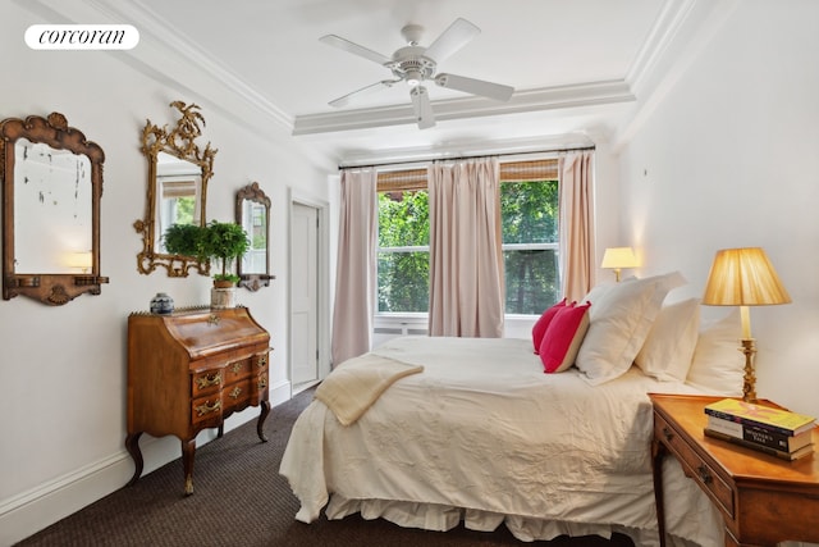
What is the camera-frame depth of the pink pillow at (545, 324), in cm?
271.3
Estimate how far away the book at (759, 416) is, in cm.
123.0
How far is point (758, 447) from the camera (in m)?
1.180
